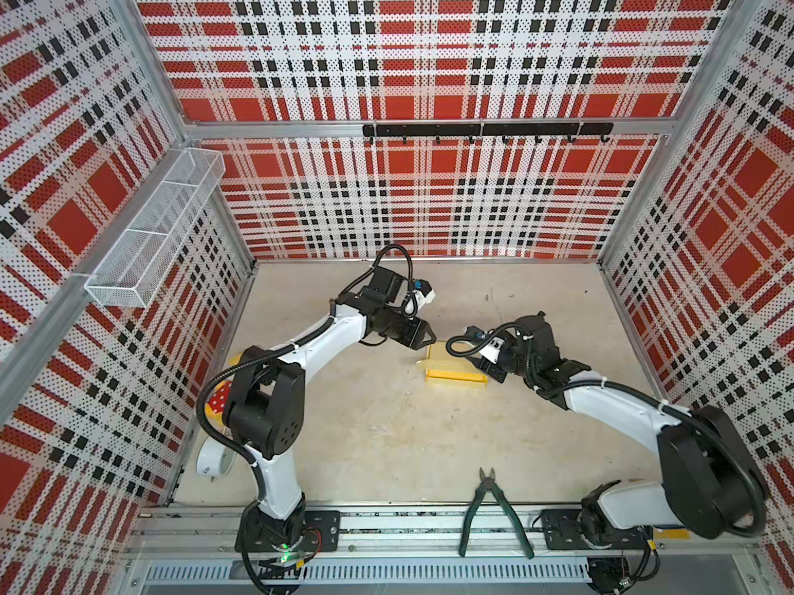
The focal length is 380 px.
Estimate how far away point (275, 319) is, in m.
1.096
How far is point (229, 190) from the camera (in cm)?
106.5
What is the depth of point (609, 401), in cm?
54.8
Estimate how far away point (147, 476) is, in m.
0.800
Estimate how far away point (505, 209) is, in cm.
114.8
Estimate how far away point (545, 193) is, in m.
1.091
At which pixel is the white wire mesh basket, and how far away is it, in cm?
(160, 226), 78.1 cm
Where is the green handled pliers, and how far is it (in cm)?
(487, 483), 80.3 cm
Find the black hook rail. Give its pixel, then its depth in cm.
(371, 132), 90.1 cm
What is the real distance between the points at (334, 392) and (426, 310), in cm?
32.9
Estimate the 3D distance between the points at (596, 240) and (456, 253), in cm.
45.3
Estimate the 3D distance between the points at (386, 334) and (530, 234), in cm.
68.0
